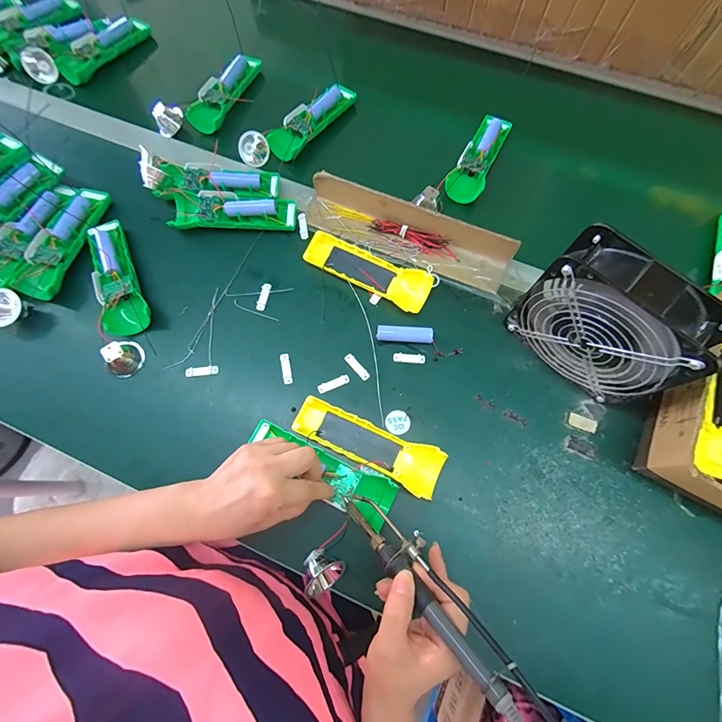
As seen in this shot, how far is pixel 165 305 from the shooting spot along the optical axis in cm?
47.1

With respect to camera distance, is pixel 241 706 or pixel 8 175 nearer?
pixel 241 706

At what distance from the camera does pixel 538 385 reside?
1.408ft

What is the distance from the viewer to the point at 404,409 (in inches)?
16.51

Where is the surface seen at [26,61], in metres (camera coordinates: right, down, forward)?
(-0.550, -0.493, 0.598)

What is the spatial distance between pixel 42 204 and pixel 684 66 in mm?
983

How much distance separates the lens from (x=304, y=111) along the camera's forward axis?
0.550m

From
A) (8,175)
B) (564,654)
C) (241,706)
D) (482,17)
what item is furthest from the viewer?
(482,17)

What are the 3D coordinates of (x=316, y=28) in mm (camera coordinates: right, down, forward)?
(-89, -669, 731)

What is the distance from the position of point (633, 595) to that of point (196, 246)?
644 mm

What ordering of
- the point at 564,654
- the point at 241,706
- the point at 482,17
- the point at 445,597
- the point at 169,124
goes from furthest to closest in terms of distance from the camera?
1. the point at 482,17
2. the point at 169,124
3. the point at 564,654
4. the point at 445,597
5. the point at 241,706

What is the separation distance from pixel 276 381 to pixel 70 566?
23.7 centimetres

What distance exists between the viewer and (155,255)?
0.497 metres

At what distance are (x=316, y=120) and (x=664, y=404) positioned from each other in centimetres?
58.7

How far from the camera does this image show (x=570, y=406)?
1.376ft

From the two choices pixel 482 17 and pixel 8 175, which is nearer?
pixel 8 175

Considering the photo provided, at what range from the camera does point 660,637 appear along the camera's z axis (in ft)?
1.144

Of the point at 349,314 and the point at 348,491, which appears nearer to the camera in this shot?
the point at 348,491

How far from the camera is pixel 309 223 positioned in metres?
0.501

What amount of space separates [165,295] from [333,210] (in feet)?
0.827

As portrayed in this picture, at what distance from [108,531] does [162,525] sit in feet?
0.136

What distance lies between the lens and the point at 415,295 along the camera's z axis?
452 mm

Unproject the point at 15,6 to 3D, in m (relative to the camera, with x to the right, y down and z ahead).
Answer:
(-0.620, -0.635, 0.652)
